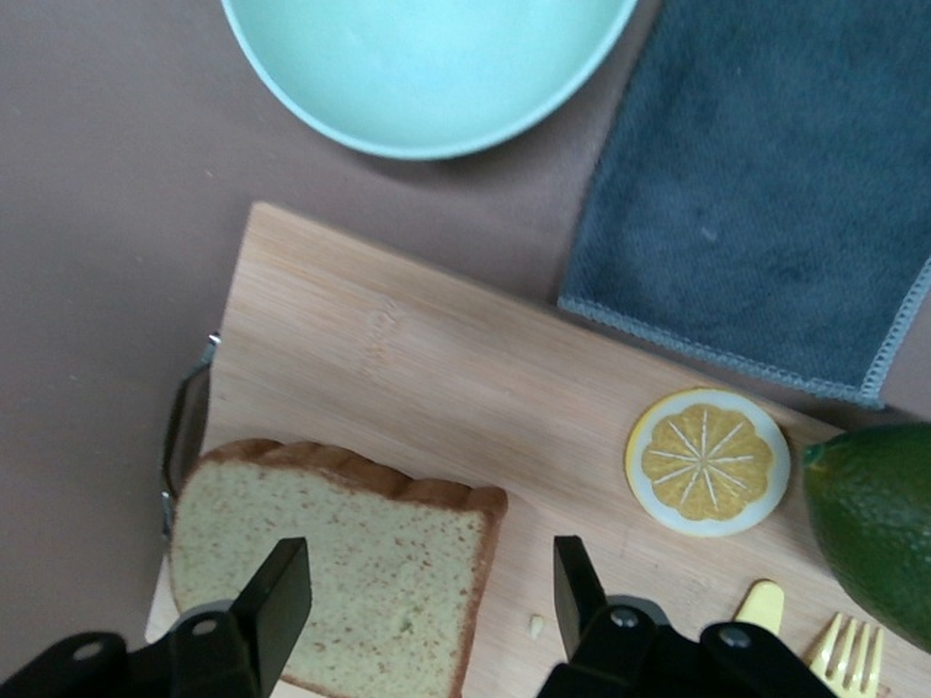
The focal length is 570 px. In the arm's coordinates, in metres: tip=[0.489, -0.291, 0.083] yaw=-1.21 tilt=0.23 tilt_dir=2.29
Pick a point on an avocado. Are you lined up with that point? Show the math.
Avocado: pixel (877, 527)
Going straight down, the gripper lands at: (478, 462)
Offset right in the image ~ 0.124 m
Offset up in the image ~ 0.010 m, after correcting for the viewing angle (in raw pixels, the point is below the landing spot)
Image right, in the arm's axes = (cos(yaw), sin(yaw)) = (cos(-1.21), sin(-1.21)) = (0.353, -0.936)
Image up, in the arm's axes = (-sin(yaw), cos(yaw)) = (0.936, 0.353)
Move = offset right * image right + offset up * image up = 0.124 * (0.353, -0.936) + 0.010 * (0.936, 0.353) = (0.053, -0.113) m
Target = tip + move = (0.489, -0.291) + (0.053, -0.113) = (0.542, -0.404) m
Length of the move = sqrt(0.053**2 + (-0.113)**2) = 0.125 m
Lined up (within 0.02 m)? 0.125 >= 0.02, so no
